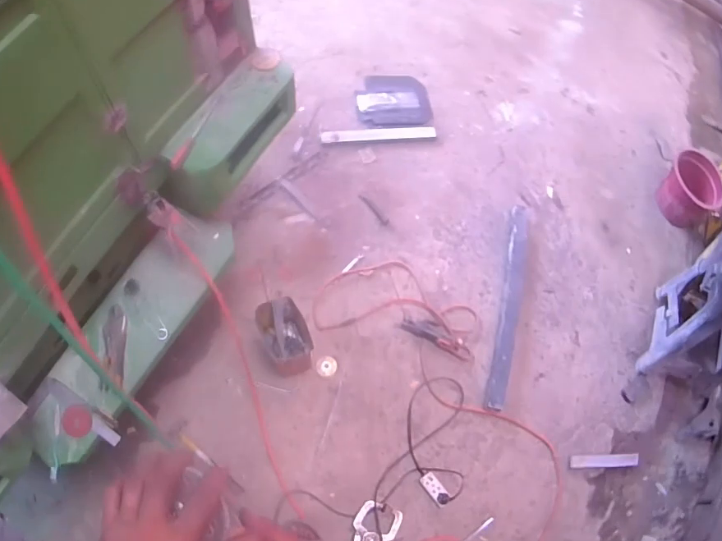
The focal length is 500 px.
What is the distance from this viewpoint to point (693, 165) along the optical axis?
1.601 metres

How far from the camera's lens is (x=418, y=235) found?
5.525 feet

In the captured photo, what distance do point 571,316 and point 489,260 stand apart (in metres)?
0.354

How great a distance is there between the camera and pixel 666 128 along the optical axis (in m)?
2.026

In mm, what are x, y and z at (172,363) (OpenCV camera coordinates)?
(-568, 293, 1449)

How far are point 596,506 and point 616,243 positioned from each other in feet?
3.075

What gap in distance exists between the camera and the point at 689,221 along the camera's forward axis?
182.5 cm

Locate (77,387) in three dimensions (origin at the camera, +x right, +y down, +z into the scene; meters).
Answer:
(-0.662, 0.296, 1.040)

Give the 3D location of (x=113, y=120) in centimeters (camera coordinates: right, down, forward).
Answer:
(-44.8, -27.7, 81.4)

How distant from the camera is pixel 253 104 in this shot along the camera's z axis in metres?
1.104

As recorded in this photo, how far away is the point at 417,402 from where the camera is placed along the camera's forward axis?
1.485 metres

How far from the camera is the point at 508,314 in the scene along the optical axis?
1605 mm

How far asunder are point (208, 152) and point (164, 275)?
359mm

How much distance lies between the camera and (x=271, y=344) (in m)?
1.387

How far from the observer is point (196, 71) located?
0.955 meters

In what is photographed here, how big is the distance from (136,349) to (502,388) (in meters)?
1.066
